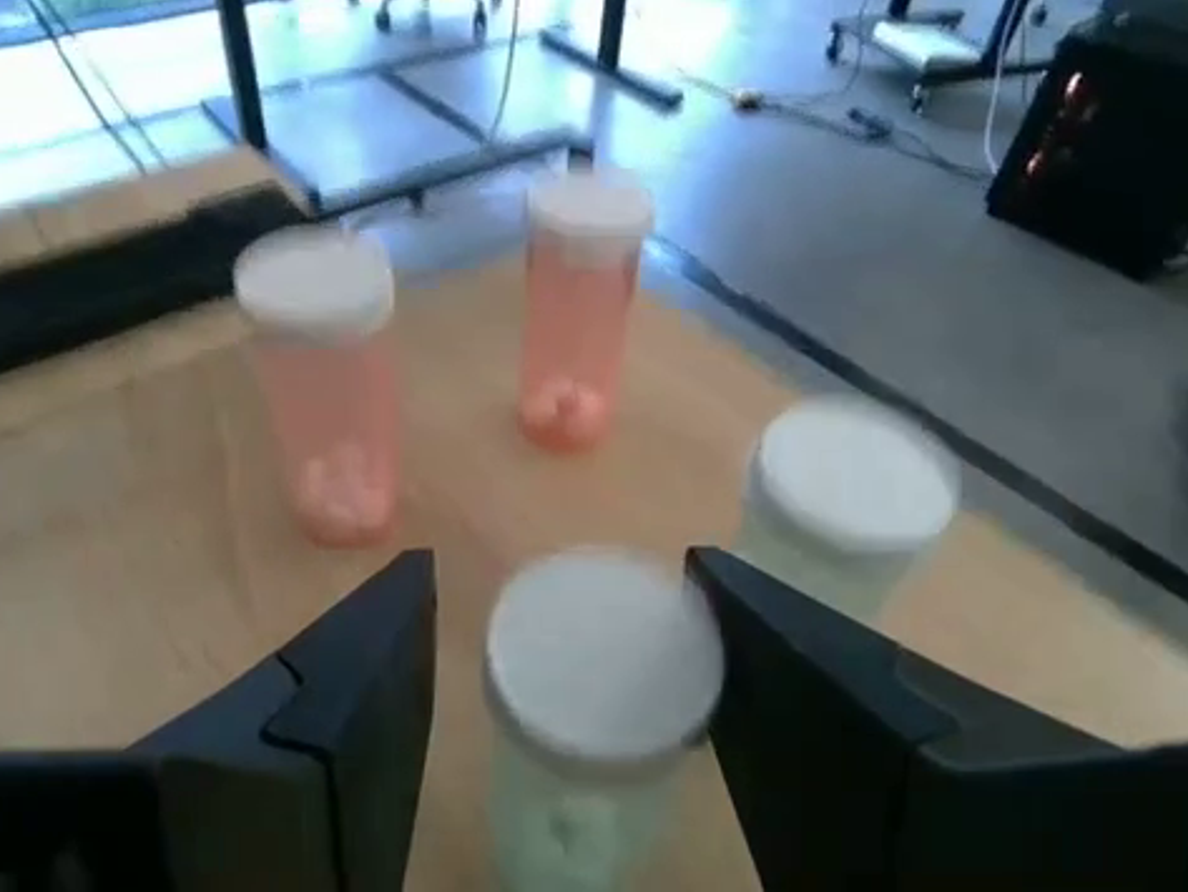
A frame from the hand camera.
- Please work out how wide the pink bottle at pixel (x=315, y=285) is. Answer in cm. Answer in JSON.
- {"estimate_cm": 2.5}
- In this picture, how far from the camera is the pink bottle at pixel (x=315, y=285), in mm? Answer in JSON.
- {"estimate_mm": 137}
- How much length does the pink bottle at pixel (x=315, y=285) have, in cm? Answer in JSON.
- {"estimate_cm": 6.5}
